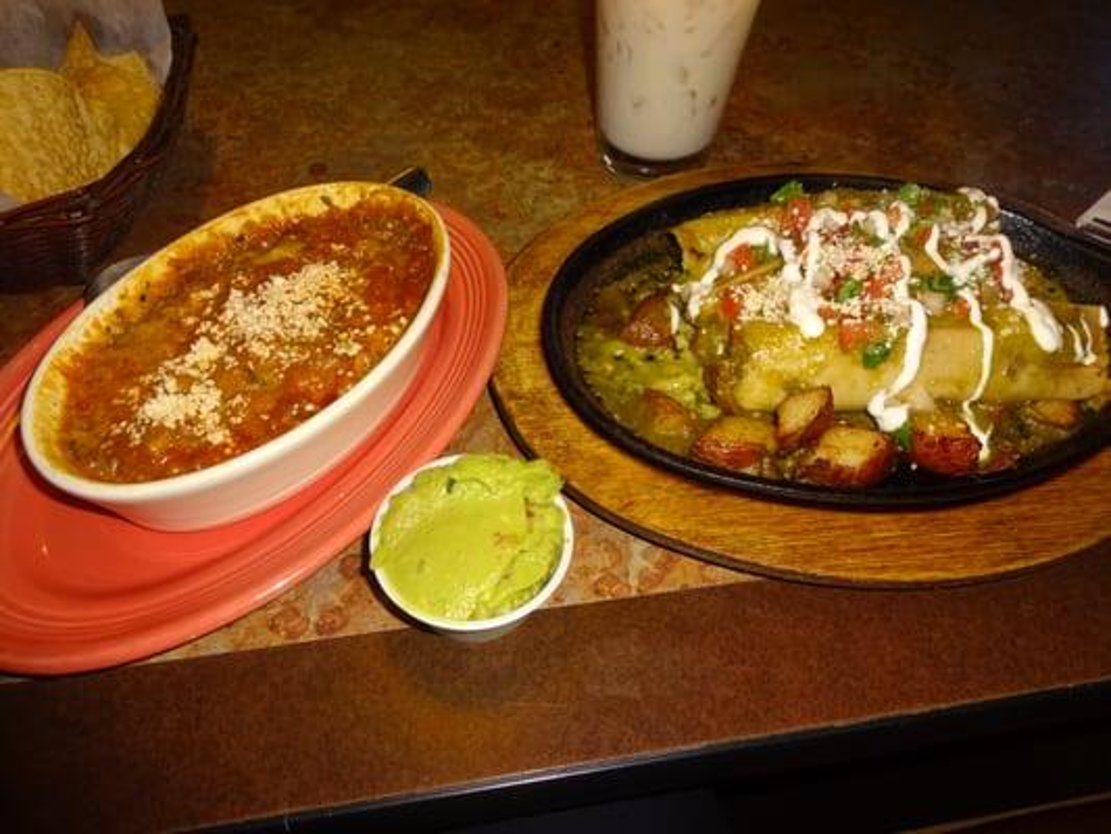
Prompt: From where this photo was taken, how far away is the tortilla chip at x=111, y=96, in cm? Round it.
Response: 60 cm

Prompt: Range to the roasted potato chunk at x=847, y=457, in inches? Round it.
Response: 19 in

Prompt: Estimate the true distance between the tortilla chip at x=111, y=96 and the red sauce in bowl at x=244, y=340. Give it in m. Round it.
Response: 0.21 m

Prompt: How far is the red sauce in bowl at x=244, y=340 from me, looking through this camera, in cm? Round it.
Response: 49 cm

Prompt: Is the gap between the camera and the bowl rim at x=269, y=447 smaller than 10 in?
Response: No

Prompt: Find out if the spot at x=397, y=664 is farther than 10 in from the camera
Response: Yes

